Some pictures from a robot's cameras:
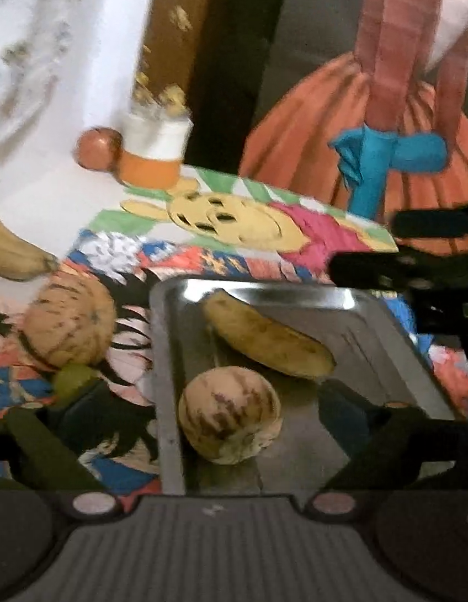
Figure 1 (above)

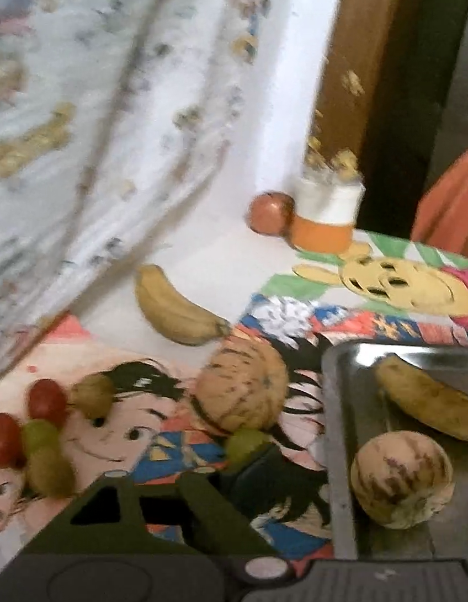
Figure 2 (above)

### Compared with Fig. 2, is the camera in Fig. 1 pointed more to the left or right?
right

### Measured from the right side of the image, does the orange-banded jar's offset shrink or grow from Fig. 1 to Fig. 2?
shrink

